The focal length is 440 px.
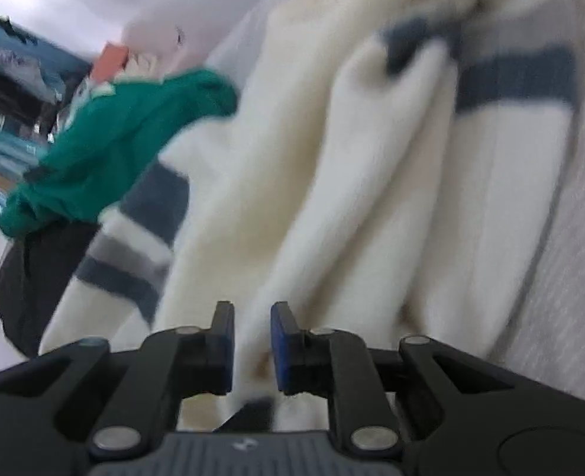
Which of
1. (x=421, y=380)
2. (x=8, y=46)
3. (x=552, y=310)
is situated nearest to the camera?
(x=421, y=380)

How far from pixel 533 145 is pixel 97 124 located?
0.557 m

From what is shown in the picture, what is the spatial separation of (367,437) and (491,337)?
160 millimetres

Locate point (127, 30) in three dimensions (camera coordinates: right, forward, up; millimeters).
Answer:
(-795, 1886, 1015)

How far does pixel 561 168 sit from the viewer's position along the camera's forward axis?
0.618 feet

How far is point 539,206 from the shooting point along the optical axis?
7.63 inches

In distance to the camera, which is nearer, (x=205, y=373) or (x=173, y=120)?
(x=205, y=373)

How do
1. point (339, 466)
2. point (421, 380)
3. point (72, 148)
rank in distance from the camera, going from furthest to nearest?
point (72, 148) > point (421, 380) > point (339, 466)

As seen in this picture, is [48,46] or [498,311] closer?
[498,311]

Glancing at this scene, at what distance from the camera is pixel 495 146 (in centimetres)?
22.4

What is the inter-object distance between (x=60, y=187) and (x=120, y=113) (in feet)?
0.448

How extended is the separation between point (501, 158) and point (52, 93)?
2040 mm

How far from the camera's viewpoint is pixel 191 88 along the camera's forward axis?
2.049 ft

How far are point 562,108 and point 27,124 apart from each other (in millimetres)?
2019

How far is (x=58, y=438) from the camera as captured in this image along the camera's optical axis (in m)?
0.053

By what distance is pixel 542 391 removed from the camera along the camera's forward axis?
6.7 centimetres

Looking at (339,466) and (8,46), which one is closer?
(339,466)

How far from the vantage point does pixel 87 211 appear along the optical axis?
0.548 metres

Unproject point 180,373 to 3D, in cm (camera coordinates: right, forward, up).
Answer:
(-2.3, 8.9, -2.9)

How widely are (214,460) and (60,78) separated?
2314mm

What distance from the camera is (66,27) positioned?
6.148 ft

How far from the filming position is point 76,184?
0.556 meters

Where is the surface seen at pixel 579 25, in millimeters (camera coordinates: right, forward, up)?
(169, 193, 117)
